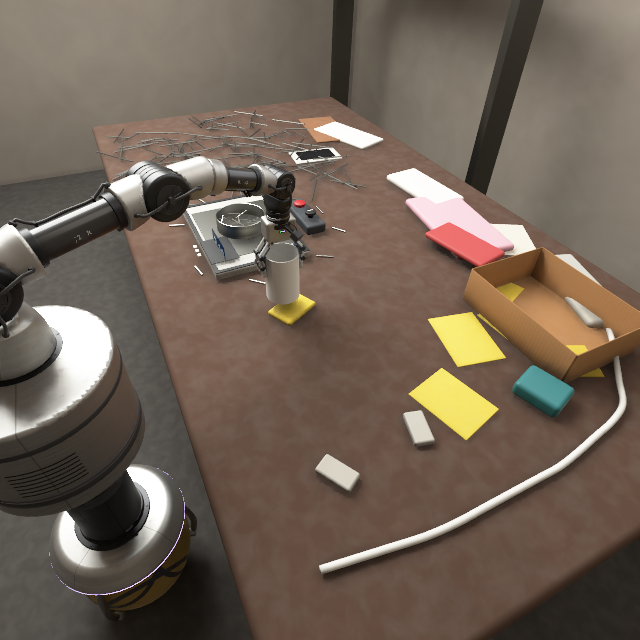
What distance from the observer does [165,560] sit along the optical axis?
123.8cm

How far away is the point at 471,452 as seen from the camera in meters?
1.038

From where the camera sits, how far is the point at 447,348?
1277mm

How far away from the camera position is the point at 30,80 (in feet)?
10.455

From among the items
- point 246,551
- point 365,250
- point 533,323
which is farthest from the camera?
point 365,250

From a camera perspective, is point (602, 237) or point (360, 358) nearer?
point (360, 358)

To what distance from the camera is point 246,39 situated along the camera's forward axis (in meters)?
3.632

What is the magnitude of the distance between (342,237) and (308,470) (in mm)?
966

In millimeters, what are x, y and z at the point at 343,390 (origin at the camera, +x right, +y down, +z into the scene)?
(61, 183, 1163)

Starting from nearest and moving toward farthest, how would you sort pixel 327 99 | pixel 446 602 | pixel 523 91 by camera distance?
pixel 446 602
pixel 523 91
pixel 327 99

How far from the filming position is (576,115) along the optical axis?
7.864ft

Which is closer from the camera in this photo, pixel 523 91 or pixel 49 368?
pixel 49 368

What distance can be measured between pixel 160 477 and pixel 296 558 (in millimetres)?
649

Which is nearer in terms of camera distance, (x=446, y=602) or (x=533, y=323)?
(x=446, y=602)

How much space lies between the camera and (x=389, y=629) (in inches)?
30.67

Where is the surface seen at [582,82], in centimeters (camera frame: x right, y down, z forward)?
(136.0, -123.0, 231.9)

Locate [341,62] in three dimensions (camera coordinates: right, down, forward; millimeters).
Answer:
(164, -1963, 3413)

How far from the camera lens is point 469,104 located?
3.040 metres

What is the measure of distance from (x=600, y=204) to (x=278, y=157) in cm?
174.0

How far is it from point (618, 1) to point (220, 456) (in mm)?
2618

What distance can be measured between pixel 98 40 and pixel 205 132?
157.4 centimetres

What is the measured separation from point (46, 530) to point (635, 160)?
9.887 ft

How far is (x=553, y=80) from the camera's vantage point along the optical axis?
2.457m
